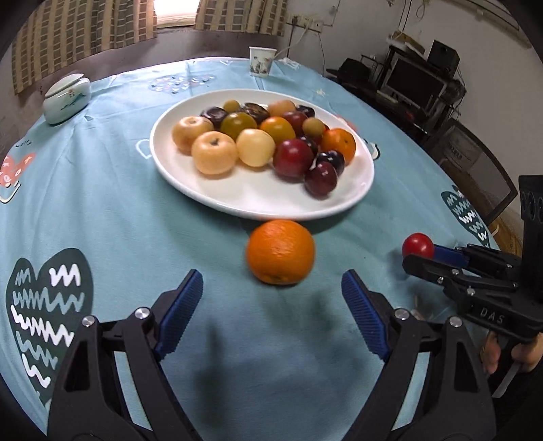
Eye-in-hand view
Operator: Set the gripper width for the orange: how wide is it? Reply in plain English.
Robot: I'd put it at 4.4cm.
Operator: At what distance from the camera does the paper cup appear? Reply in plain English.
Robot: Around 42.6cm.
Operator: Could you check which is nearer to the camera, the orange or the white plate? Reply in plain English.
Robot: It's the orange.
